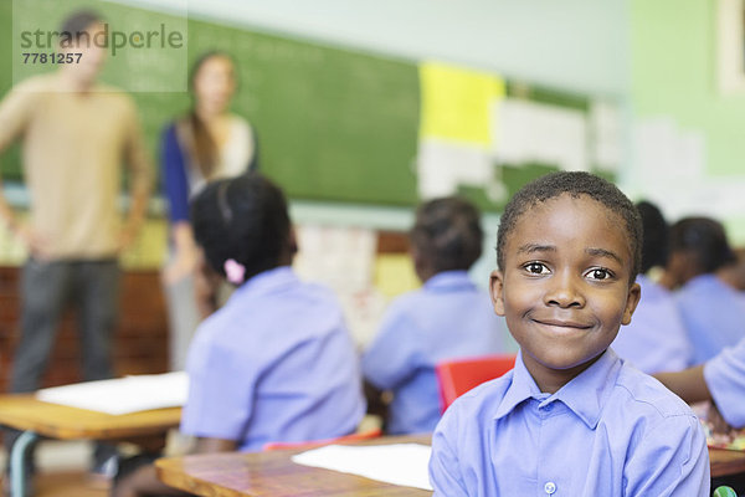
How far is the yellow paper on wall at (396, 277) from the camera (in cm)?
546.1
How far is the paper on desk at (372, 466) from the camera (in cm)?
146.4
